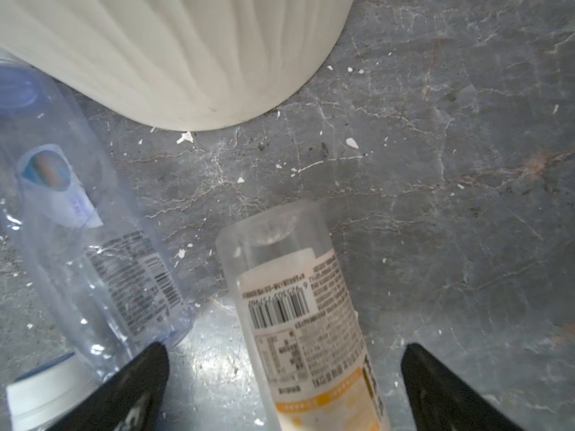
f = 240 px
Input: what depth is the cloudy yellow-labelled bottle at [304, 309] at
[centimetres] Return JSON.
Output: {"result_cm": 10.0}
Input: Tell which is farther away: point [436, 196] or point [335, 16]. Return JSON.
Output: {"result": "point [436, 196]"}
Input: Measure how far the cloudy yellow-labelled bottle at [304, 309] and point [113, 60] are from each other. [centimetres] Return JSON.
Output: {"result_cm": 11.2}
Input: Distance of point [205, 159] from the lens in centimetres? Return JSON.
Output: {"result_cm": 16.2}
